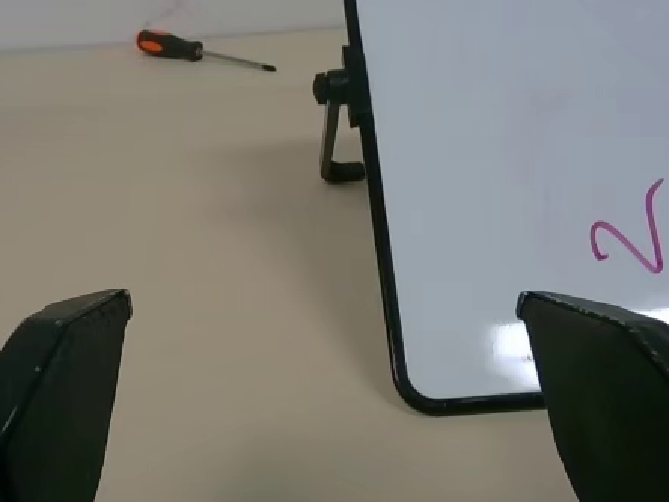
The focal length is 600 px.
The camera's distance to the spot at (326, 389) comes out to 23.8 centimetres.
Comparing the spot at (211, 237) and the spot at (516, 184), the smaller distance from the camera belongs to the spot at (516, 184).
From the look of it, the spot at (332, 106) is 25.4 centimetres from the camera.
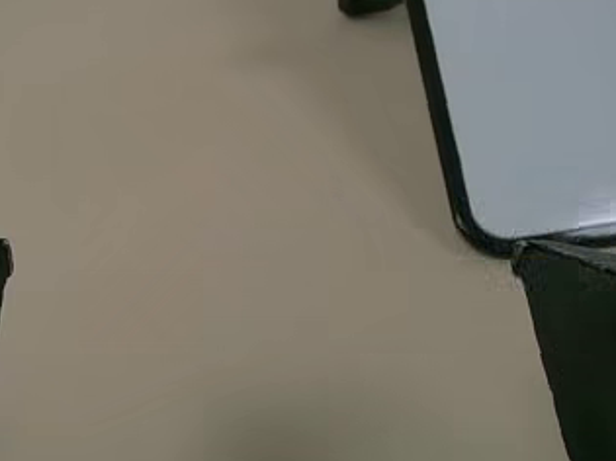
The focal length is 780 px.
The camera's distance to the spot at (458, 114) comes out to 22.4 centimetres.
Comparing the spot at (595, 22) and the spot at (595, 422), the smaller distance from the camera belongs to the spot at (595, 422).
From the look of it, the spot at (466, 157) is 22.2 centimetres from the camera.
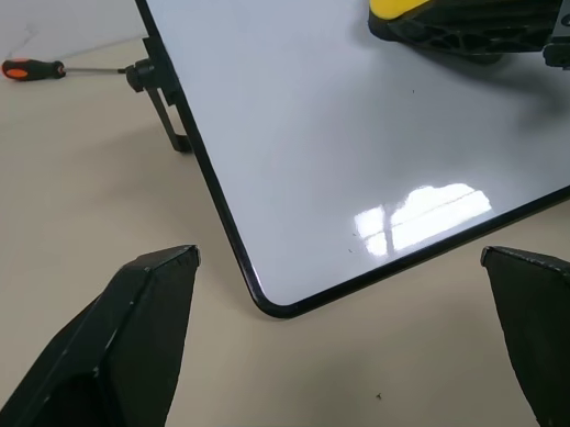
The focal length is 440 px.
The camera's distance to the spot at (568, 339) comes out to 7.1 centimetres.
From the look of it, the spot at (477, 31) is 17.9 centimetres from the camera.
